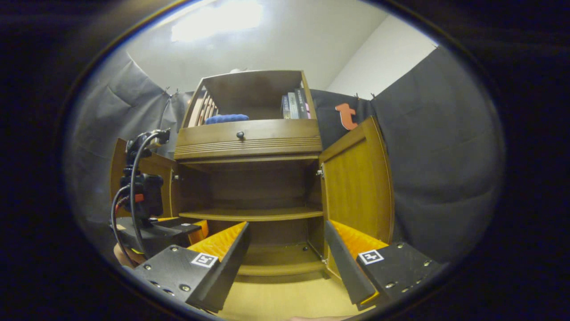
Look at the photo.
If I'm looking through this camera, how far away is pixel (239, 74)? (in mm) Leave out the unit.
605
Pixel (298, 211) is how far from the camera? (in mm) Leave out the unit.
537
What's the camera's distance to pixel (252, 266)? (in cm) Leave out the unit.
45
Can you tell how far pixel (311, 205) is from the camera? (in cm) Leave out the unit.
66
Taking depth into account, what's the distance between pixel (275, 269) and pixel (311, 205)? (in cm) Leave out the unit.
38
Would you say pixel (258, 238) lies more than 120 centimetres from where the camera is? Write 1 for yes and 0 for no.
0
